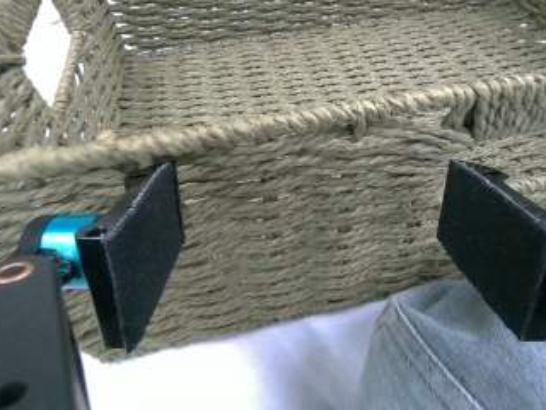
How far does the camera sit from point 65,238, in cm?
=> ~7.8 centimetres
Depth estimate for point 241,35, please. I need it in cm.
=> ~33.5 centimetres
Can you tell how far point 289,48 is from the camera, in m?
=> ~0.330 metres
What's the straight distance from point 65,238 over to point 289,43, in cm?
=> ~30.4 centimetres
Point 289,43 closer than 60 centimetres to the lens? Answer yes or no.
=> yes
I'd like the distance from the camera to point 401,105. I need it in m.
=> ~0.098 metres
